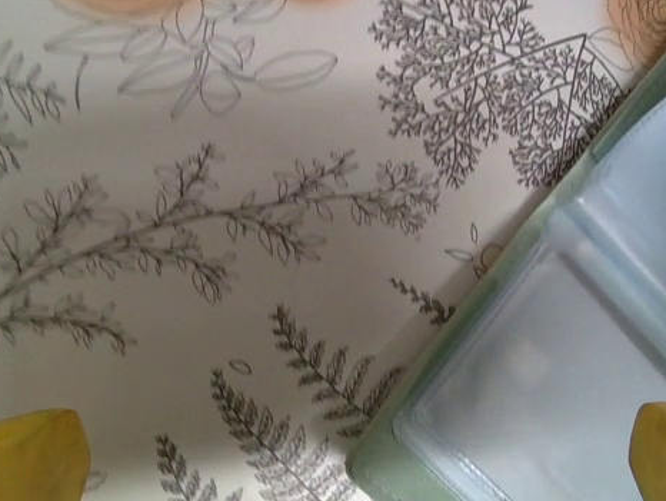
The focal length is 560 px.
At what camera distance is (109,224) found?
12.3 cm

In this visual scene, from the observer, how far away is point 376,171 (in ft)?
0.445

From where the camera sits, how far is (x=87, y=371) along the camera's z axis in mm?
122

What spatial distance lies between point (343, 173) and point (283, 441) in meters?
0.064

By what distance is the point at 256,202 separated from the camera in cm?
12.9

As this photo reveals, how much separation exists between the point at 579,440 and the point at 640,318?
37 mm

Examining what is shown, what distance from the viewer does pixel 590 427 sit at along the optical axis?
141 millimetres

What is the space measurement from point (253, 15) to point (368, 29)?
0.092 feet

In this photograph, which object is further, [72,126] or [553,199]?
[553,199]

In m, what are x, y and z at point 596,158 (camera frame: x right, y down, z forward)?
(0.072, -0.025, 0.148)

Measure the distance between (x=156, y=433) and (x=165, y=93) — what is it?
7.5cm

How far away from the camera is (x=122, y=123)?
123mm

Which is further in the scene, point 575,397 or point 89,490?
point 575,397

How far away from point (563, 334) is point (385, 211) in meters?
0.058

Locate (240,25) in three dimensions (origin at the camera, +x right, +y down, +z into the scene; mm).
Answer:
(-22, -53, 129)

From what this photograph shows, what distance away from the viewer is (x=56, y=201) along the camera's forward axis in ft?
0.395

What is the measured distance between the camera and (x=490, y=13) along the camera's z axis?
143 millimetres

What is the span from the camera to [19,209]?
119 millimetres

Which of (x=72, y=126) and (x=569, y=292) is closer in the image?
(x=72, y=126)

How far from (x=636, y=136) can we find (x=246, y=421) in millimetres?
126

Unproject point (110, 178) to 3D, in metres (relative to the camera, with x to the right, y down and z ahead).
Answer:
(-0.049, -0.016, 0.123)
